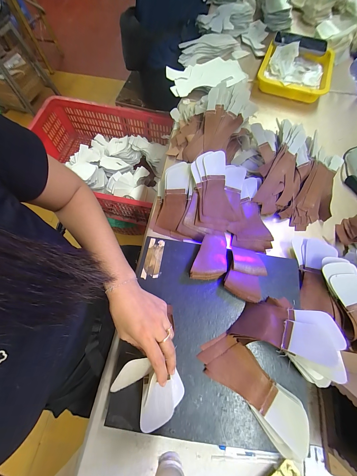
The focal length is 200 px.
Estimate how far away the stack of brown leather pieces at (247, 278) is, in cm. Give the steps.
Edge pixels: (251, 250), (240, 299)
Physical span: about 9.1 cm
Span in the image = sqrt((251 - 240)^2 + (299 - 250)^2) = 50 px
Distance = focal length * physical span / span in the image = 200 * 9.1 / 50 = 36.4 cm
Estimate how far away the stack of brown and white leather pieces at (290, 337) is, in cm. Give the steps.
Edge pixels: (235, 320), (347, 382)
Physical span: about 19.3 cm
Span in the image = sqrt((347 - 235)^2 + (382 - 320)^2) = 128 px
Distance = focal length * physical span / span in the image = 200 * 19.3 / 128 = 30.2 cm
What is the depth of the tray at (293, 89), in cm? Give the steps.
Edge pixels: (259, 67), (331, 80)
Physical span: about 22.5 cm
Span in the image = sqrt((331 - 259)^2 + (80 - 67)^2) = 73 px
Distance = focal length * physical span / span in the image = 200 * 22.5 / 73 = 61.6 cm
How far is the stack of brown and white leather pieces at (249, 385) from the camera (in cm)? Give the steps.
Edge pixels: (203, 344), (307, 456)
Physical span: about 23.4 cm
Span in the image = sqrt((307 - 203)^2 + (456 - 344)^2) = 153 px
Distance = focal length * physical span / span in the image = 200 * 23.4 / 153 = 30.6 cm
